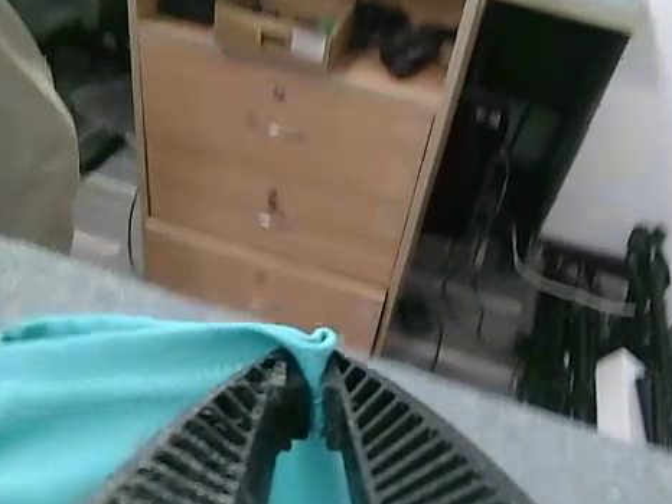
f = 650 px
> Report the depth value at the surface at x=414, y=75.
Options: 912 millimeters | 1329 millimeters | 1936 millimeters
912 millimeters
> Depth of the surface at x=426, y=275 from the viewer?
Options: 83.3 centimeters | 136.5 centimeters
136.5 centimeters
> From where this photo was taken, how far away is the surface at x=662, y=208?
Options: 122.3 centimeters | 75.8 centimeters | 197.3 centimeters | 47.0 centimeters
122.3 centimeters
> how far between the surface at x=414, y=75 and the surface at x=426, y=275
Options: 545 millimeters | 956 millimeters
545 millimeters
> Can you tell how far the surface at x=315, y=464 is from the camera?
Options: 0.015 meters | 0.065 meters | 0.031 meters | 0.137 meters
0.137 meters
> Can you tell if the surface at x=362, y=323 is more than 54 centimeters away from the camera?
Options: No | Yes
Yes
